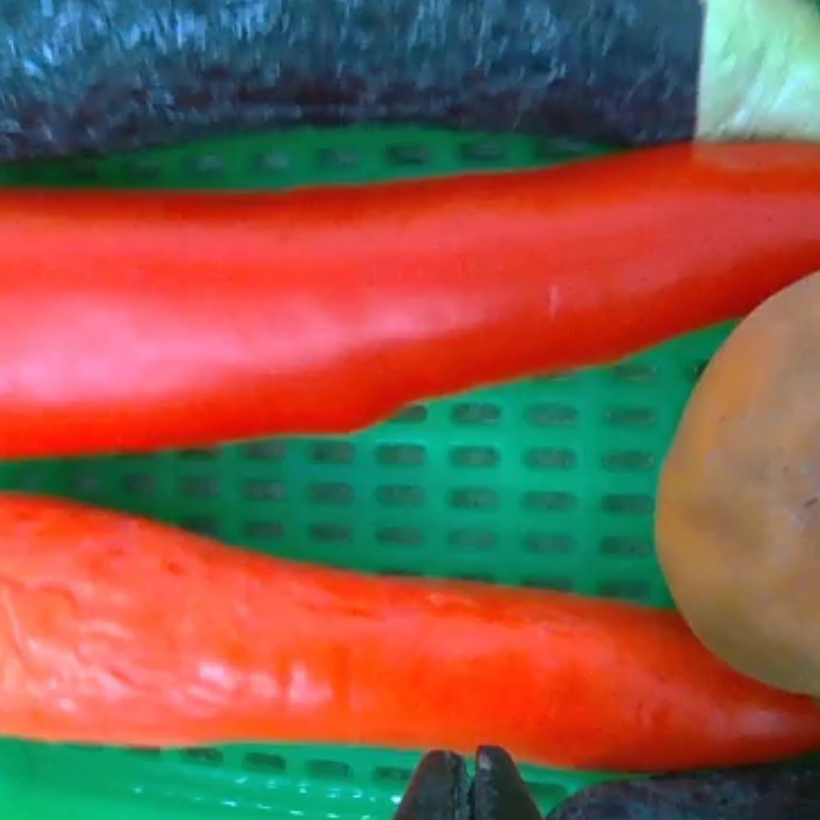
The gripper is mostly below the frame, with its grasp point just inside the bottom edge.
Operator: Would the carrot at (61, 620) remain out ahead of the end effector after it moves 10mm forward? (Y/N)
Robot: Y
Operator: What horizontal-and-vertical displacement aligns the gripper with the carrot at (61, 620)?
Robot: For the TCP to aim directly at the carrot at (61, 620), the required in-plane correction is 54mm to the left and 4mm up.
